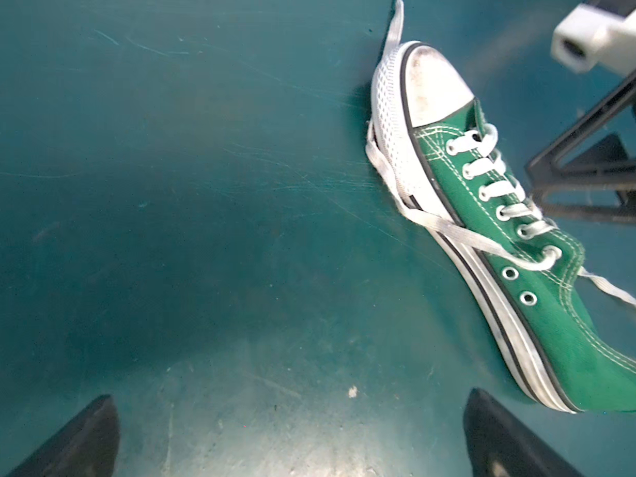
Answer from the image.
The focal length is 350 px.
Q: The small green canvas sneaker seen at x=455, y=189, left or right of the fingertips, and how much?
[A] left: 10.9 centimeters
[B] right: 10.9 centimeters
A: [B] right: 10.9 centimeters
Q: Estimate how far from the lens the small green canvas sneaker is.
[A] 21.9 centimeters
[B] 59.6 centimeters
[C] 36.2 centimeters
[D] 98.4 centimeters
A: [A] 21.9 centimeters
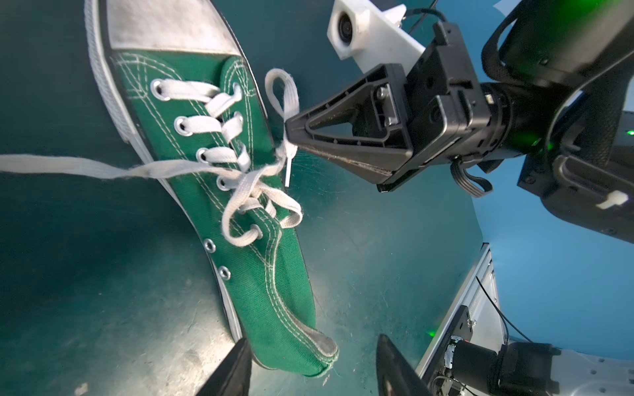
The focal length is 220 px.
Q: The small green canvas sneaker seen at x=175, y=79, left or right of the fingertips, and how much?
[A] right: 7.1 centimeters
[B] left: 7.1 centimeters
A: [B] left: 7.1 centimeters
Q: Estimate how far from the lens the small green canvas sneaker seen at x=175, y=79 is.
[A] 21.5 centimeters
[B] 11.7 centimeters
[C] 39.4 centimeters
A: [B] 11.7 centimeters
